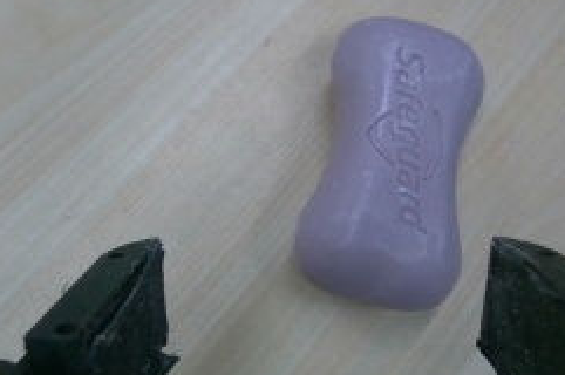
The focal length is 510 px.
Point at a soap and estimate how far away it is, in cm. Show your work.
Location: (390, 165)
Edge pixels: (366, 301), (426, 26)
Size in pixels = sqrt((426 - 366)^2 + (301 - 26)^2) = 281 px
Actual size: about 8.9 cm
Depth = focal length * actual size / size in pixels = 510 * 8.9 / 281 = 16.2 cm
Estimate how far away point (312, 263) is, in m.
0.15
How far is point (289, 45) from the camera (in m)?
0.18
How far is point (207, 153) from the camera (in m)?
0.17
